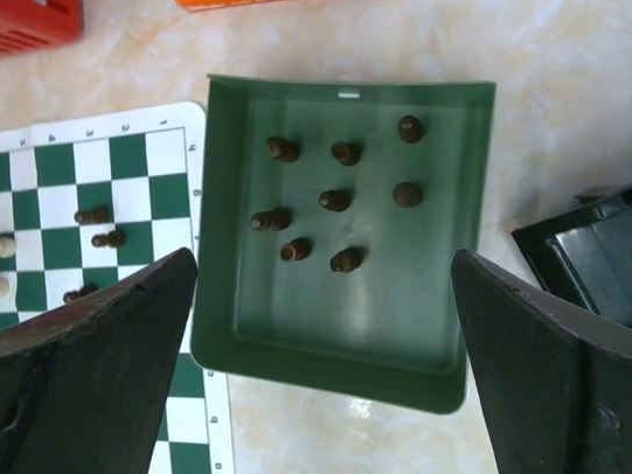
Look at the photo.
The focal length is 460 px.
**Question:** Given the board located at [133, 161] and the green tray located at [370, 333], which one is farther from the end-effector's fingertips?
(A) the green tray
(B) the board
**Answer:** (B)

**Question:** The small dark brown plastic pawn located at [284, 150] stays where it is. Does the green tray located at [370, 333] need to move up or down in the image to get there?
(A) down
(B) up
**Answer:** (B)

**Question:** Where is the board located at [133, 161] relative to the small dark brown plastic pawn in the image, left or right?
(A) left
(B) right
**Answer:** (A)

**Question:** i'm wondering: would 0.075 metres forward leave the fingertips short of the small dark brown plastic pawn?
(A) Yes
(B) No
**Answer:** (A)

